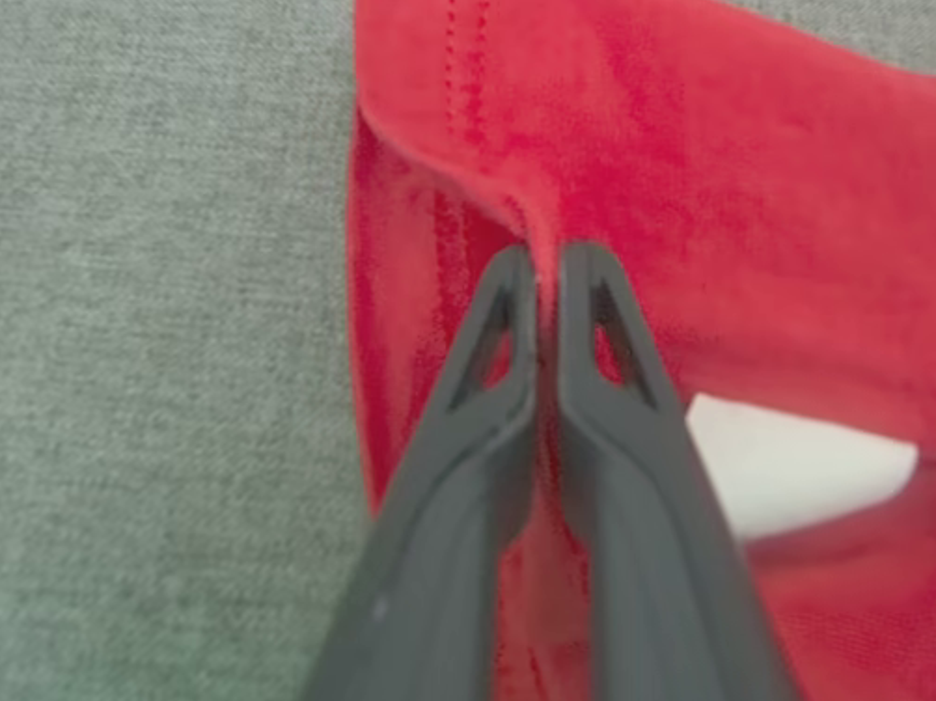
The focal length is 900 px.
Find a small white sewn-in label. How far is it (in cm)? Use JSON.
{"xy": [804, 472], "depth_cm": 11.3}
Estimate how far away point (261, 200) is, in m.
0.130
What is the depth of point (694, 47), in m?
0.126
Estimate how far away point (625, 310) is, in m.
0.092
